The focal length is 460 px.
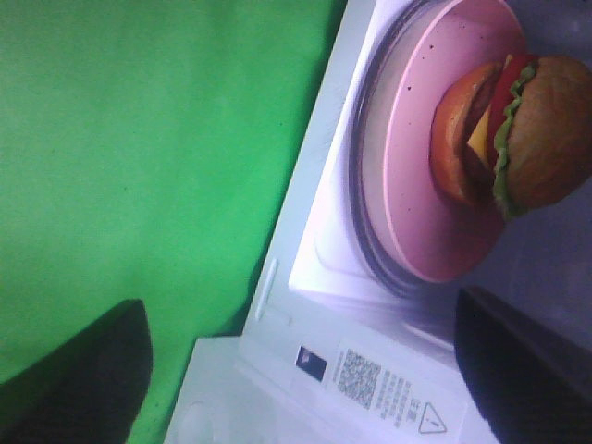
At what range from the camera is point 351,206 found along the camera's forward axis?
0.985 feet

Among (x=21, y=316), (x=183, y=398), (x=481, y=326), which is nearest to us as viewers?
(x=481, y=326)

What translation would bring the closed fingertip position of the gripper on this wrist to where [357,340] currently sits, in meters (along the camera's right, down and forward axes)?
(0.022, 0.021, 0.088)

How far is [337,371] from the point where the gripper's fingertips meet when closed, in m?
0.098

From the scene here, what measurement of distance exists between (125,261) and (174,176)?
5.6 centimetres

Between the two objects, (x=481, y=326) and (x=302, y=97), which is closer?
(x=481, y=326)

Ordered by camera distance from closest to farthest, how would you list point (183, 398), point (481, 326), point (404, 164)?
point (481, 326)
point (183, 398)
point (404, 164)

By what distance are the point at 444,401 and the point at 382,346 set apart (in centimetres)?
3.2

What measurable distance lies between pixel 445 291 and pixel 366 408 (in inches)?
8.20

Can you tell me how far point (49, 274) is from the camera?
0.787 ft

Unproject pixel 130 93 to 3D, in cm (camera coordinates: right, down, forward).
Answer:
(-8.8, -6.0, 24.9)

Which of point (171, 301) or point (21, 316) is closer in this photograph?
point (21, 316)

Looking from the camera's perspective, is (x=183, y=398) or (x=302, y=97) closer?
(x=183, y=398)

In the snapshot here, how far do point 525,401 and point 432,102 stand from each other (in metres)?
0.268

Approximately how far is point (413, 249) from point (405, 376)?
0.156 m

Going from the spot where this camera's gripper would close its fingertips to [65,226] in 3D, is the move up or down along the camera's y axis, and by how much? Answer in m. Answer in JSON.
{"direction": "up", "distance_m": 0.028}

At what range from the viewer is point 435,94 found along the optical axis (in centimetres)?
32.9

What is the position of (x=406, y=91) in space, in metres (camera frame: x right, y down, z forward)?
(0.073, -0.076, 0.307)

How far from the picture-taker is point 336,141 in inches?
11.31

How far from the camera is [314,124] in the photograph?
0.995 ft

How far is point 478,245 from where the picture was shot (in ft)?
1.208

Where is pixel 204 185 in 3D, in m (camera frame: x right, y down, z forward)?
(-0.057, -0.012, 0.289)

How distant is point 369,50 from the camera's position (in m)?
0.290

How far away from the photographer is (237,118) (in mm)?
297

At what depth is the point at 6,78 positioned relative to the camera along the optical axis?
0.211 meters

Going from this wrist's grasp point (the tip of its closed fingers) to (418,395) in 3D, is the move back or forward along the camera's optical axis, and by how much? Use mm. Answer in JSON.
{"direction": "forward", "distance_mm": 63}

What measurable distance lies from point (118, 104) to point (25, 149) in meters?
0.050
